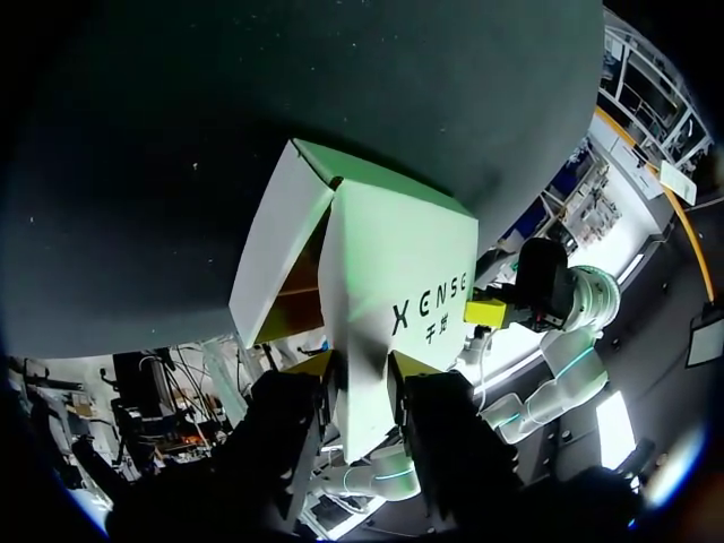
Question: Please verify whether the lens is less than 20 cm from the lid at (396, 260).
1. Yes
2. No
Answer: 1

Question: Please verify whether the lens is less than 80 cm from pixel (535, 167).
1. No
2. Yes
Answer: 2

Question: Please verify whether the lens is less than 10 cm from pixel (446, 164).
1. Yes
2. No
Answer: 2

